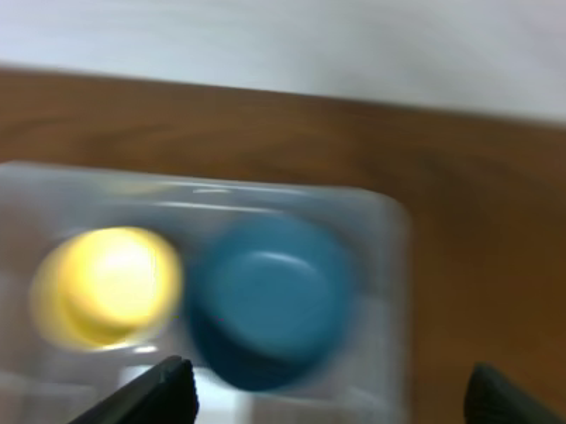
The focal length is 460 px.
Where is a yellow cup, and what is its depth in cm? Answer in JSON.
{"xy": [107, 288], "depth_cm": 45.7}
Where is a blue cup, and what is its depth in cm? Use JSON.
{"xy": [273, 285], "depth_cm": 48.7}
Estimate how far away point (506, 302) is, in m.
0.537
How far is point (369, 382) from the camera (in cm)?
49.7
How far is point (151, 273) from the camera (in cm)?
46.6
